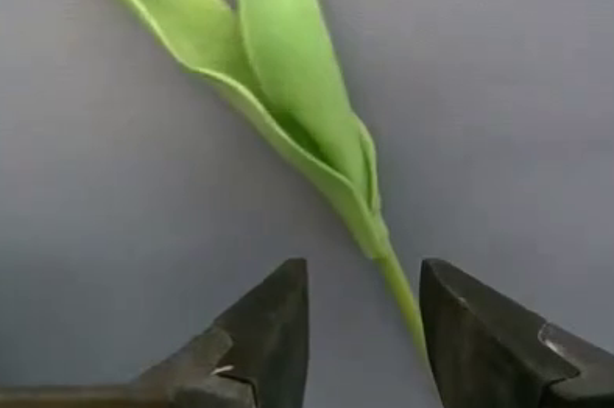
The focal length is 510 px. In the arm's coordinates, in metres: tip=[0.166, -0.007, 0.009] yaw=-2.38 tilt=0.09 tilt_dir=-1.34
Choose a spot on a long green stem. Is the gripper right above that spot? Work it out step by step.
Long green stem: at (404, 299)
Spot straight below the gripper: (354, 250)
Offset right in the image ≈ 0.013 m
Offset up in the image ≈ -0.015 m
Image right, in the arm's axes = (cos(yaw), sin(yaw)) = (cos(-2.38), sin(-2.38)) = (-0.724, -0.690)
Image up, in the arm's axes = (-sin(yaw), cos(yaw)) = (0.690, -0.724)
Move = offset right × image right + offset up × image up = 0.013 × (-0.724, -0.690) + (-0.015) × (0.690, -0.724) = (-0.020, 0.002) m
Goal = tip + move = (0.166, -0.007) + (-0.020, 0.002) = (0.146, -0.005) m
Distance to move = √((-0.020)² + 0.002²) = 0.02010 m
Lined up (within 0.02 m)? 0.02010 ≥ 0.02, so no
